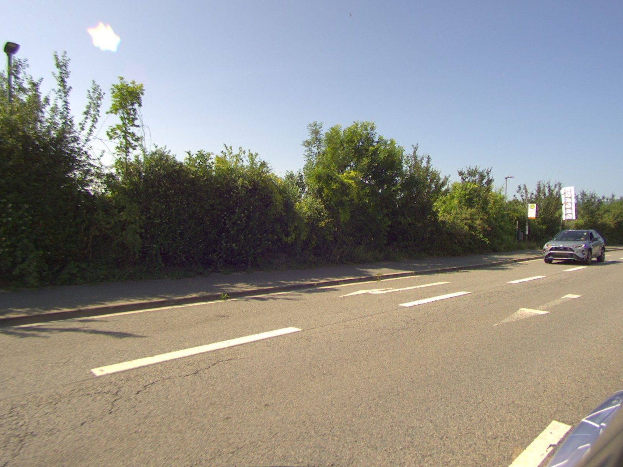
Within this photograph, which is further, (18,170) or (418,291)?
(418,291)

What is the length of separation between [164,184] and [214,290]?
3.38m

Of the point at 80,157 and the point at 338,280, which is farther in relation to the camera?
the point at 338,280

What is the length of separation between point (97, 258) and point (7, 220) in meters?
2.20

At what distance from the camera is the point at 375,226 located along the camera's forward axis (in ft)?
57.2

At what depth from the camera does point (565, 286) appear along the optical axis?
11242 millimetres

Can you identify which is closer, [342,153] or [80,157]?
[80,157]

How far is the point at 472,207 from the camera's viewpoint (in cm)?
2505

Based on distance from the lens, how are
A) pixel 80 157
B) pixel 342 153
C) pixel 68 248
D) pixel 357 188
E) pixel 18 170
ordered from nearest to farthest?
pixel 18 170 < pixel 68 248 < pixel 80 157 < pixel 357 188 < pixel 342 153

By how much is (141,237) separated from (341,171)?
8283 mm

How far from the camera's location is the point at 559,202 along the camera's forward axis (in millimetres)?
35484

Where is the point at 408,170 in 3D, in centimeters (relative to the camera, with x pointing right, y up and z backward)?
(463, 293, -1899)

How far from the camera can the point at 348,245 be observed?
52.8 ft

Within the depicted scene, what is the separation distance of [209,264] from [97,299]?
4429mm

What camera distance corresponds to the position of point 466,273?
49.6ft

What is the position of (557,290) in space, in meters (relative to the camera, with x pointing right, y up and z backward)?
(6.27, -1.40, -10.40)

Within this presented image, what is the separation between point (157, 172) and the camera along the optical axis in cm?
1009

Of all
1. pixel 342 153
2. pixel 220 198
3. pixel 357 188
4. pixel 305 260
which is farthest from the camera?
pixel 342 153

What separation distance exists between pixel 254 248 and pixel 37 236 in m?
5.97

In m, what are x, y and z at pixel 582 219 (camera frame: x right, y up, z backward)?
(27.98, 1.41, -42.20)

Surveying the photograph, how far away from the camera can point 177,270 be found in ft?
34.7

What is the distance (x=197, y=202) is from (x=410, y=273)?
25.8 feet

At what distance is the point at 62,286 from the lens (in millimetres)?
8260
